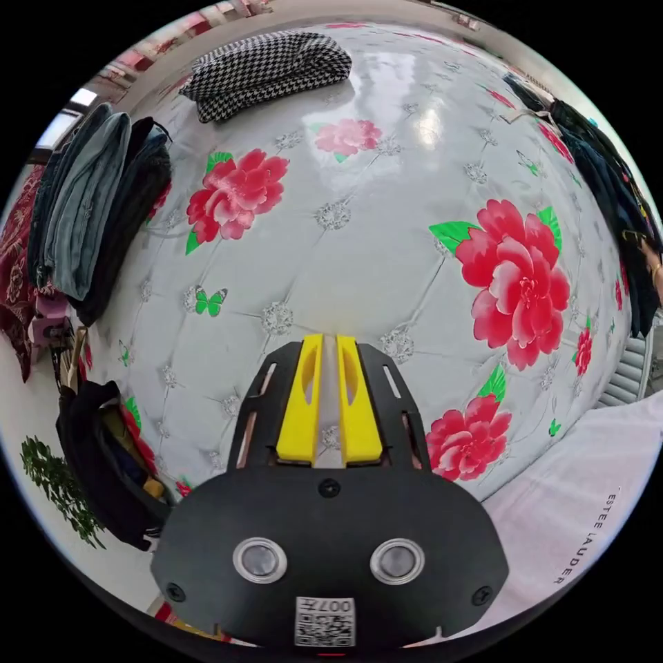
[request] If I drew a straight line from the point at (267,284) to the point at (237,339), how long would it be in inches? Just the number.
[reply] 2.1
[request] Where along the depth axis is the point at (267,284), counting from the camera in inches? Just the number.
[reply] 5.8
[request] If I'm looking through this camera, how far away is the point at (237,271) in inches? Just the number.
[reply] 5.8
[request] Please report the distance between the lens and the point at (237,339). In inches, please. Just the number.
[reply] 6.0
